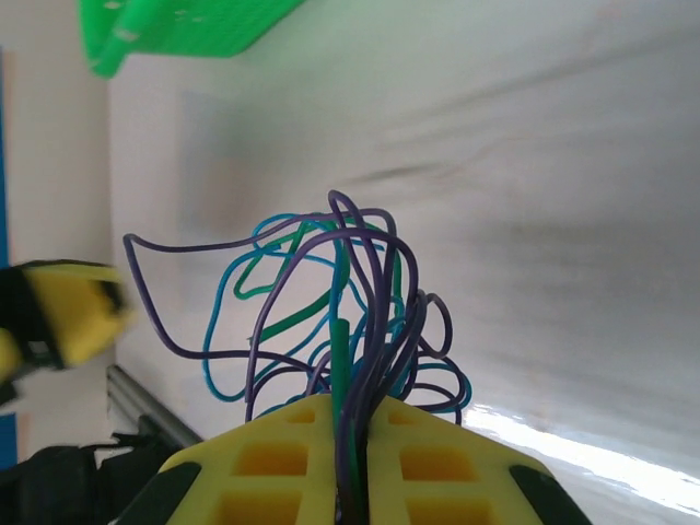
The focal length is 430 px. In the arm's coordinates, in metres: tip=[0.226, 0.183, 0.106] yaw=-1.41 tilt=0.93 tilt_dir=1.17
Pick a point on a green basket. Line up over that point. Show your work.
Green basket: at (188, 27)
Where the gripper would land: (551, 350)
Offset right in the image: about -0.186 m
Offset up in the image: about 0.169 m
Image right, in the arm's axes = (cos(yaw), sin(yaw)) = (cos(-1.41), sin(-1.41)) = (0.160, -0.987)
Image up, in the arm's axes = (-sin(yaw), cos(yaw)) = (0.987, 0.160)
Move = offset right * image right + offset up * image up = -0.186 * (0.160, -0.987) + 0.169 * (0.987, 0.160) = (0.137, 0.211) m
Target = tip + move = (0.226, 0.183) + (0.137, 0.211) = (0.363, 0.394) m
Distance to move = sqrt(0.137^2 + 0.211^2) = 0.252 m
Already lined up (within 0.02 m)? 0.252 >= 0.02, so no
